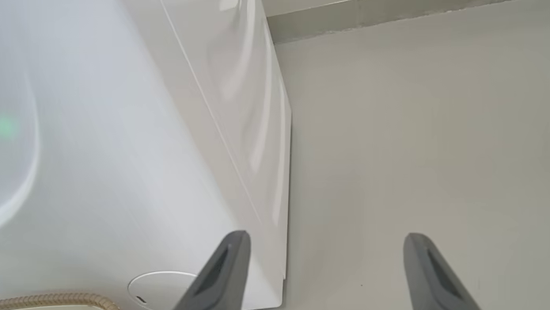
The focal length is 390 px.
Depth estimate for the surface at (99, 199), please. Answer in cm. Roughly is fine.
33
Please compute the straight-line distance between the surface at (495, 58) and the surface at (39, 18). Answer in cm. Roughly is fine.
76
How much farther off is the surface at (495, 58) than the surface at (39, 18)? Answer in cm. Roughly is fine.
51
